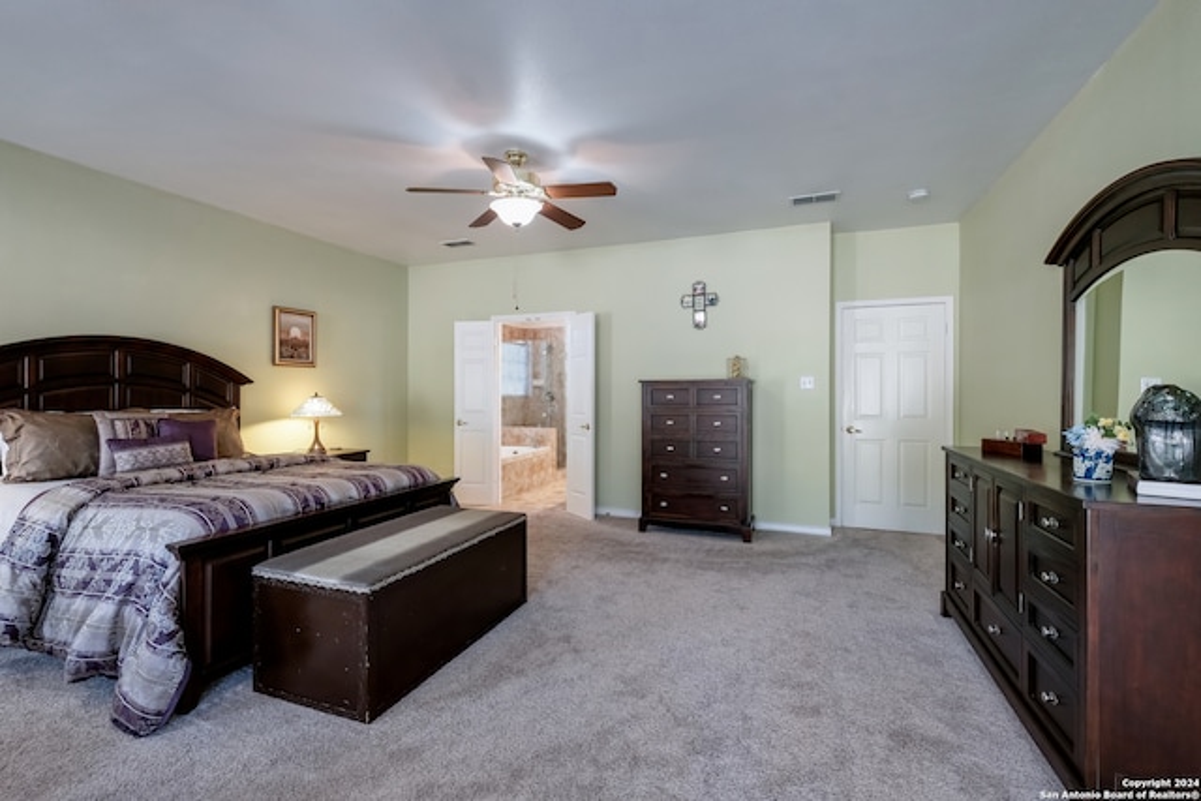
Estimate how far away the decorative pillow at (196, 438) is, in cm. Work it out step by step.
Opposite edges: (156, 436), (217, 436)
Physical span ≈ 38.3 cm
Apparent span = 217 − 156 = 61 px
Focal length ≈ 550 px
Depth = focal length × physical span ÷ apparent span = 550 × 38.3 ÷ 61 = 345.3 cm
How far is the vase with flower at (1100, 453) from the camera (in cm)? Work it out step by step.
Opposite edges: (1062, 433), (1131, 433)
Physical span ≈ 23.8 cm
Apparent span = 1131 − 1062 = 69 px
Depth = focal length × physical span ÷ apparent span = 550 × 23.8 ÷ 69 = 189.7 cm
